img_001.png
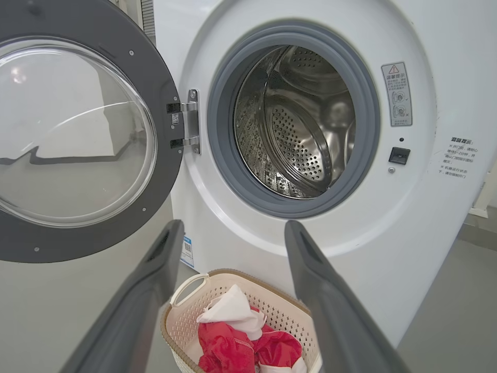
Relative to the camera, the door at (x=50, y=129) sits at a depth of 39.0 centimeters.
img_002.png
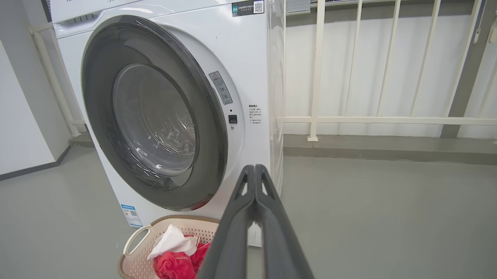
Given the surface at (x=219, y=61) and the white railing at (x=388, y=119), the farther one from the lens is the white railing at (x=388, y=119).
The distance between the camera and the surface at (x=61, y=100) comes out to 177.9 centimeters.
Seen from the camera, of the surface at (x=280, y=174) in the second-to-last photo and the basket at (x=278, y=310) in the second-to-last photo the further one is the surface at (x=280, y=174) in the second-to-last photo.
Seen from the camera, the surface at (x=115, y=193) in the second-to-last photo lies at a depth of 49.8 centimeters.
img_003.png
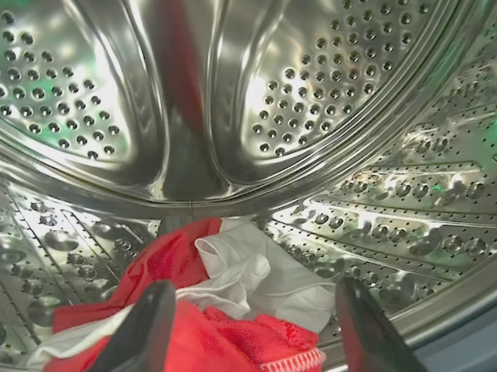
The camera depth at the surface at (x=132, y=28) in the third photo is 35.5 centimeters.
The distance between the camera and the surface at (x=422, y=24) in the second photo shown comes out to 108.1 centimeters.
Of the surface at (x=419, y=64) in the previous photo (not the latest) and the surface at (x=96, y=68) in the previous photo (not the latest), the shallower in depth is the surface at (x=96, y=68) in the previous photo (not the latest).
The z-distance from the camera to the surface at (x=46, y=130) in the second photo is 145.5 centimeters.
